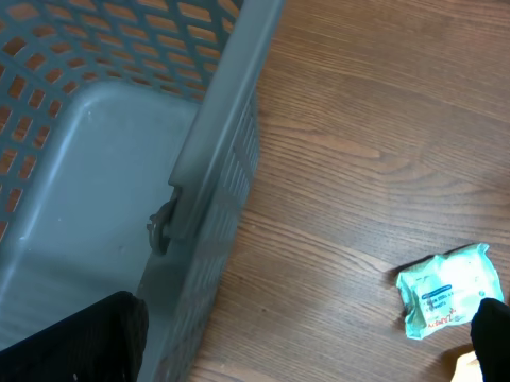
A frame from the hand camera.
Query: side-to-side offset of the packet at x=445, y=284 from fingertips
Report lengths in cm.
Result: right: 14.9 cm
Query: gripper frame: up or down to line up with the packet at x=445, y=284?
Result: down
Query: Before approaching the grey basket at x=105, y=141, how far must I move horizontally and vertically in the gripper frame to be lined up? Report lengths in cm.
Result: left: 23.1 cm, then down: 5.0 cm
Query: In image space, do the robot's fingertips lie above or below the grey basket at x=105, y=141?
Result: below
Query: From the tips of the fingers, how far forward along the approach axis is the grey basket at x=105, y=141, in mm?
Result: about 309 mm
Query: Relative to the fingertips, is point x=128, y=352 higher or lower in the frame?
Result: lower
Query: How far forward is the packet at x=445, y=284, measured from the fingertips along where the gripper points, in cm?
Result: about 21.5 cm
